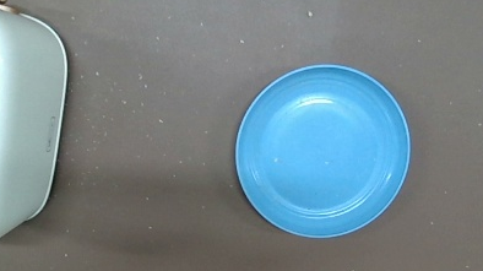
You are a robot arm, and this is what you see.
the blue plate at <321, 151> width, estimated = 7.9 inches
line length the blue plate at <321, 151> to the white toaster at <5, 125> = 13.2 inches
